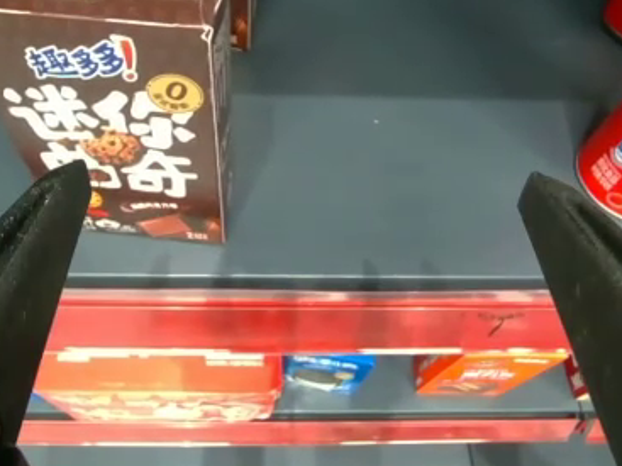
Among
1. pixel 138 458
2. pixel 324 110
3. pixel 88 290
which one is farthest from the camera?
pixel 138 458

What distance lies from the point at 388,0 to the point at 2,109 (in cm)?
29.9

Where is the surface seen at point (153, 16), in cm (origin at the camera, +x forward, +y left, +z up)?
(17.1, 5.1, 7.0)

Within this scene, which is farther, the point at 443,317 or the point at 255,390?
the point at 255,390

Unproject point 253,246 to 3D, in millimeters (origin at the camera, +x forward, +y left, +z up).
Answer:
(303, 32, -7)

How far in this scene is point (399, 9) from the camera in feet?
1.342

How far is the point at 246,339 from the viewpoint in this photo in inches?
12.00

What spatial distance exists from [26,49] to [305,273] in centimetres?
17.4

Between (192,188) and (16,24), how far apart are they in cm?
10.4

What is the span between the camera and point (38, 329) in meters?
0.099

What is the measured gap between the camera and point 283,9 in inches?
15.73

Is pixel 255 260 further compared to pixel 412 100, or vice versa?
pixel 412 100

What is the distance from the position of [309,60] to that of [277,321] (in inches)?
7.21

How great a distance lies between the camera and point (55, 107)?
0.679 ft

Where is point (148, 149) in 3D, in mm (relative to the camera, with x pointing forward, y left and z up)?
(227, 69, 35)

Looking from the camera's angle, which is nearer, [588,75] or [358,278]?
[358,278]

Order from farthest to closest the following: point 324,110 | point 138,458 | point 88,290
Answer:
point 138,458 → point 324,110 → point 88,290

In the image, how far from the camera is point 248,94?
355mm

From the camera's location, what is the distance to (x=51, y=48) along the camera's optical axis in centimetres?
18.0

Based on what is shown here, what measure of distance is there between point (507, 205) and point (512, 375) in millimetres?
348

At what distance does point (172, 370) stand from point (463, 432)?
1.300 ft

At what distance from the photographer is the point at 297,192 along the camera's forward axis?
1.060 ft

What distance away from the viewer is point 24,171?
0.307 metres
